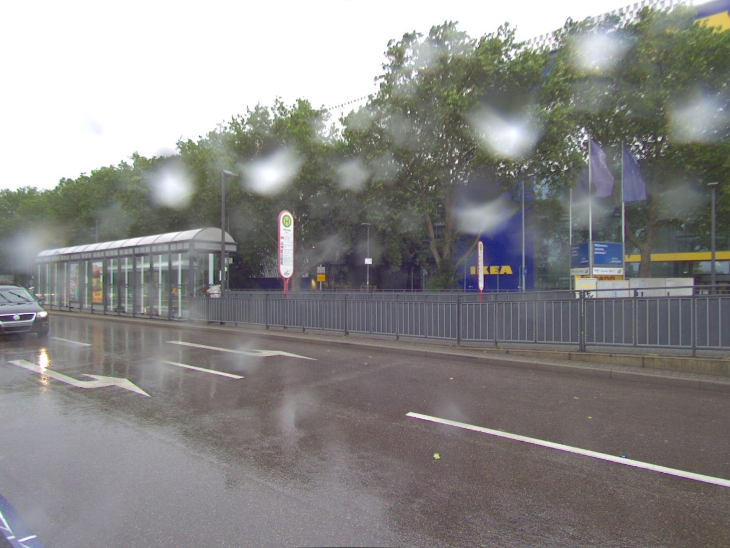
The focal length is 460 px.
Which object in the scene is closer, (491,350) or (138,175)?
(491,350)

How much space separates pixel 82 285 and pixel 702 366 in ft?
74.4

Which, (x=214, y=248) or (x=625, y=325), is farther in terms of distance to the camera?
(x=214, y=248)

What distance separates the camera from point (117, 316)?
18.1m

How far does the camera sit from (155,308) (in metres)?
16.6

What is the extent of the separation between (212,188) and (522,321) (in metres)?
35.9

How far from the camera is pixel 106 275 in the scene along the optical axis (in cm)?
1882

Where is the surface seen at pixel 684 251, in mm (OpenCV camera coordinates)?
(32559, -2190, 47453)

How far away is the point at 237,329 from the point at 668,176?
34.4 meters

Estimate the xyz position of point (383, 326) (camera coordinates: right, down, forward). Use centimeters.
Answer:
(38, 109, 971)

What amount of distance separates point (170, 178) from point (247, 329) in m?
38.8

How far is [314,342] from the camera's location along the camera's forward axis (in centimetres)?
1012

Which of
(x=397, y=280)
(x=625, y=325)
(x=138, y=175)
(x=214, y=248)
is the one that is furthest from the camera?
(x=397, y=280)

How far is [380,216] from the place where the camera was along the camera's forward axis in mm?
31627

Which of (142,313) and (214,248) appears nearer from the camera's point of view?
(214,248)

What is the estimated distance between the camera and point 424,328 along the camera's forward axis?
9.11 m

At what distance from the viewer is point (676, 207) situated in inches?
1346

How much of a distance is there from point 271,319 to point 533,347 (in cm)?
678

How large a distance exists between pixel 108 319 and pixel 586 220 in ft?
107

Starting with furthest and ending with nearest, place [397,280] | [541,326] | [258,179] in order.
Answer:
[397,280] → [258,179] → [541,326]

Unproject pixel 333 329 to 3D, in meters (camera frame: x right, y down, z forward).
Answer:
(-0.74, 1.24, 10.59)

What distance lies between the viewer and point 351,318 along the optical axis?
33.7ft

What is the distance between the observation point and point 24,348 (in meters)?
10.5
